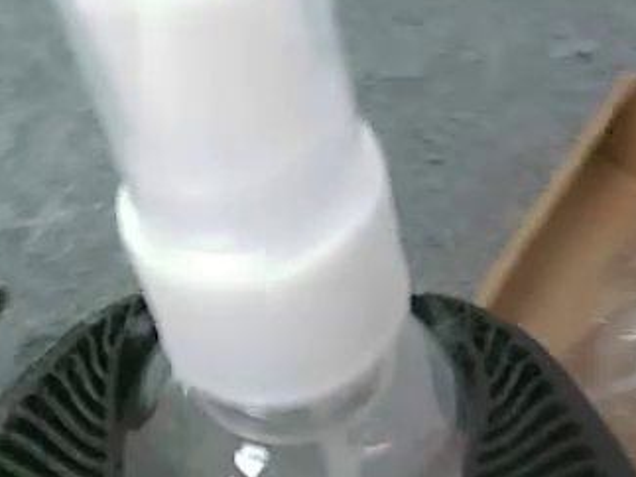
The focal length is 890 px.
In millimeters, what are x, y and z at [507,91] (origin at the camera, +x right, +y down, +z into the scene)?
(94, -73, 434)

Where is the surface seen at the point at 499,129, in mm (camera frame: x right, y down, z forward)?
(88, -53, 425)

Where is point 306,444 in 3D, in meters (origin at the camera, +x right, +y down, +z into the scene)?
(-0.001, 0.024, 0.106)

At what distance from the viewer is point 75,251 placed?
0.36 meters

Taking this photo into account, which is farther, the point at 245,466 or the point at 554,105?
the point at 554,105

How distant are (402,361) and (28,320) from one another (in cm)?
26.8

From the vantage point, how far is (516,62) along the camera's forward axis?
44.2 cm

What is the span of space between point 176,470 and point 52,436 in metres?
0.02

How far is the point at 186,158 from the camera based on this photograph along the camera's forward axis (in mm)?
83

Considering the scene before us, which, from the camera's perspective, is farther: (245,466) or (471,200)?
(471,200)

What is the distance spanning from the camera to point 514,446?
10.1 centimetres

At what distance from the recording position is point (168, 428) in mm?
112

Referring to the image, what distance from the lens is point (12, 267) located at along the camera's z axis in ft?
1.17

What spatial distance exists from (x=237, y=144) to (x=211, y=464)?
4.5 centimetres

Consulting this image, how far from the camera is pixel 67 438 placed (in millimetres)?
102

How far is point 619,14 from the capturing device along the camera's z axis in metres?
0.46

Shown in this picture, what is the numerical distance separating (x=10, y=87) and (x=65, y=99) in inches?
0.95

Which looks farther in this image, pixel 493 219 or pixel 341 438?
pixel 493 219

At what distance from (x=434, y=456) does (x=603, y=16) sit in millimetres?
401

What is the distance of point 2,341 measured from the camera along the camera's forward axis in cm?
34.4
